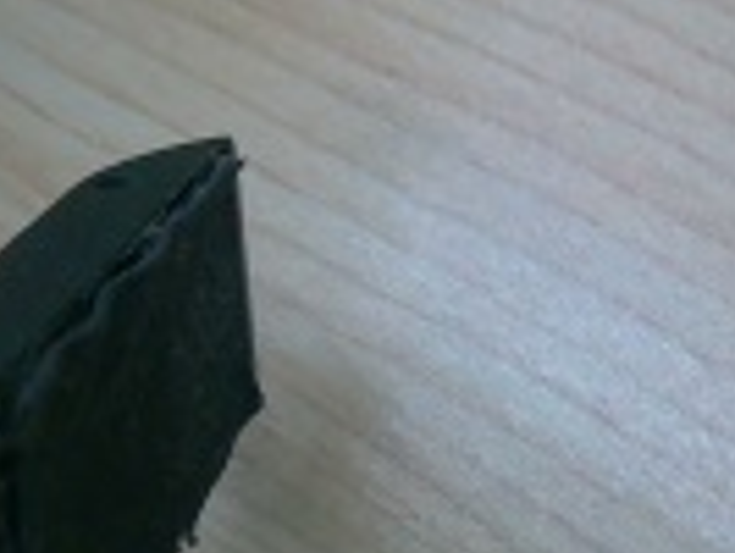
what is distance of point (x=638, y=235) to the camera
I'd estimate 11.6 cm.
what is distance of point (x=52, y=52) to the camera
I'd estimate 13.8 cm.
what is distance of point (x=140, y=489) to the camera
I'd estimate 8.1 cm.
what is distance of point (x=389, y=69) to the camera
I'd estimate 12.8 cm.
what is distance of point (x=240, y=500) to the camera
I'd estimate 11.8 cm.
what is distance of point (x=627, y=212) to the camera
I'd estimate 11.7 cm.
